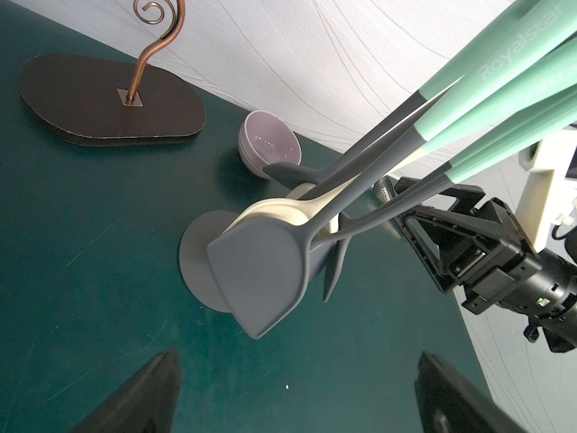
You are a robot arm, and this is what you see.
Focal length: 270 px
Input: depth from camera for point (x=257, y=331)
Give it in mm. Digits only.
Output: 280
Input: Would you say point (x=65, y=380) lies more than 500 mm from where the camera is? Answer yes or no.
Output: no
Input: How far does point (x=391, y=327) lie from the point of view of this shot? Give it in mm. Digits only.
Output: 534
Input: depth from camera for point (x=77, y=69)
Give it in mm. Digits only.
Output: 349
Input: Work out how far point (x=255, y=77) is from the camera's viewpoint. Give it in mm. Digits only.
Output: 503
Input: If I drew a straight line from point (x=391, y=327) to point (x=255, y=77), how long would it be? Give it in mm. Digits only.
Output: 522
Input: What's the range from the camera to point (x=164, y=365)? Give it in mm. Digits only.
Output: 90
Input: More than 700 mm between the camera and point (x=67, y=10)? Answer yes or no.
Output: no
